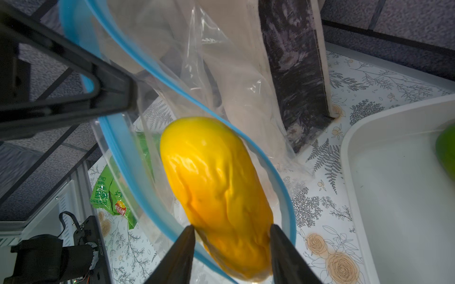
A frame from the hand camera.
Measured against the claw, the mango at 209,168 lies left.
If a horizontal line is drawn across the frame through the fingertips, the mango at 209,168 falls above it.
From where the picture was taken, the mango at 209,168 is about 0.079 m away.
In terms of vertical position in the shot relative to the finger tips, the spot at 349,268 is further down.
